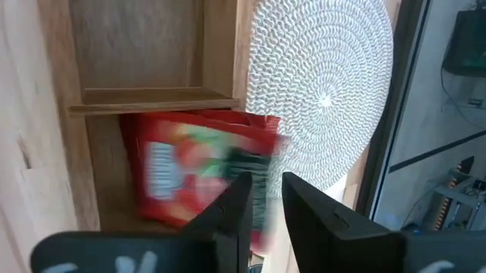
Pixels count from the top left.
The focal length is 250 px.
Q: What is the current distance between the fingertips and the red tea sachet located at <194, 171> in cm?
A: 3.5 centimeters.
